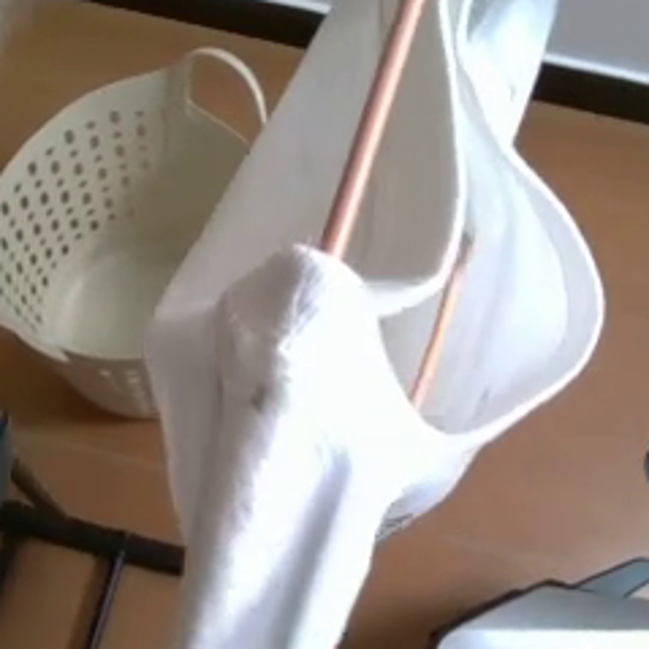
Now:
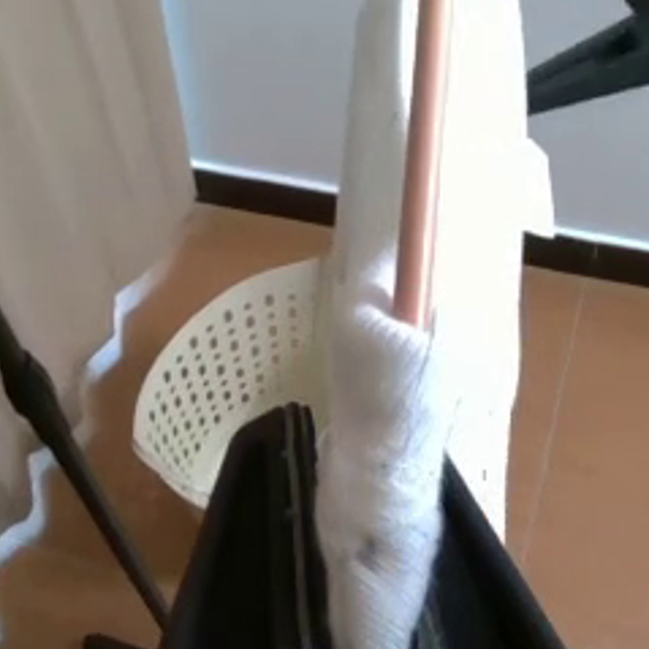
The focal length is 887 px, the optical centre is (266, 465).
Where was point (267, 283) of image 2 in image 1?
[112, 99]
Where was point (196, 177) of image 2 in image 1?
out of view
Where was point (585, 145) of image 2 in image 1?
out of view
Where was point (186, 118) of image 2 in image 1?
out of view
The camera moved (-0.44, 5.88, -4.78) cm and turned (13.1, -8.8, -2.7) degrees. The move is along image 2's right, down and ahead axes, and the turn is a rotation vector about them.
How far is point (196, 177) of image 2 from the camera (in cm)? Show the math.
In image 1: out of view, so can't triangulate
Estimated depth ≈ 183.8 cm
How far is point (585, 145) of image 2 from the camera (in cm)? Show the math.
In image 1: out of view, so can't triangulate
Estimated depth ≈ 143.2 cm
